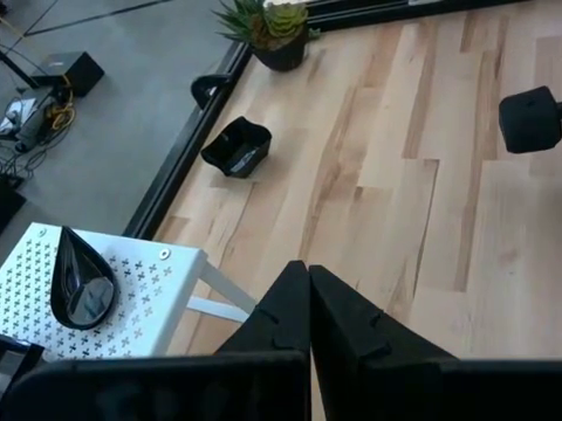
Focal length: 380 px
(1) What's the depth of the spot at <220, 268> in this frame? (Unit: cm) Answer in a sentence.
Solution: The depth is 46.5cm.
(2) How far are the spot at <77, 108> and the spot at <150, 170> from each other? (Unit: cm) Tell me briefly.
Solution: Approximately 129.2cm.
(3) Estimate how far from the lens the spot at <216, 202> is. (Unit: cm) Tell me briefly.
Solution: 53.0cm or so.
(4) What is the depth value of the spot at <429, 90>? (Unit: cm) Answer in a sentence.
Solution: The depth is 49.4cm.
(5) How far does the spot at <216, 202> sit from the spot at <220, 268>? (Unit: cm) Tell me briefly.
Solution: Estimated: 10.6cm.
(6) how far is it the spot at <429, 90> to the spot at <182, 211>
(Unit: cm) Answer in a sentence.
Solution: The distance is about 37.4cm.
